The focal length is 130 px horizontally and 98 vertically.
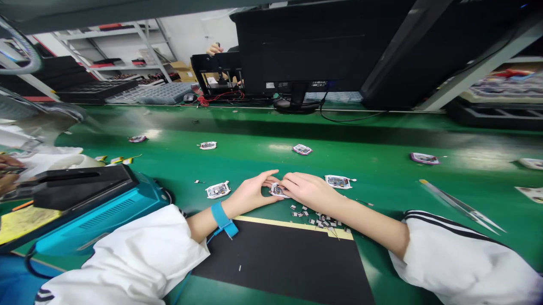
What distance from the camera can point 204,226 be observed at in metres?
0.20

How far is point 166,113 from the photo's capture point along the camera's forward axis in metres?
0.64

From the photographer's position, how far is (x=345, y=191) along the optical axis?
0.31m

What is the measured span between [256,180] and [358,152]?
0.33 metres

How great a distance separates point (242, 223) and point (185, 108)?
28.57 inches

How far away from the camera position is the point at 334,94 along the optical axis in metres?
0.67

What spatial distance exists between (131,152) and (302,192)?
0.53 meters

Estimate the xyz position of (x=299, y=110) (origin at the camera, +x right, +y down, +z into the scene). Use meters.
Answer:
(0.122, -0.250, 0.630)

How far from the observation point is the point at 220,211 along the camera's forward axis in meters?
0.21

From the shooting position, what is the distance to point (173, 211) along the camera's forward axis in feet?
0.63

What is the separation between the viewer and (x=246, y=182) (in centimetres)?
25.0

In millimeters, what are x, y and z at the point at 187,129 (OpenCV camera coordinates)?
(-480, -174, 696)

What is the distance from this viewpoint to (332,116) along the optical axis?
60.7 centimetres

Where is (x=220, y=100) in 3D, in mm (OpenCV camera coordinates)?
(-245, -329, 610)

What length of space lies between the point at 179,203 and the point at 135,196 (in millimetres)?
88

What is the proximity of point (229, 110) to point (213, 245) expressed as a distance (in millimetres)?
621

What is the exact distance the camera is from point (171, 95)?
2.086 ft
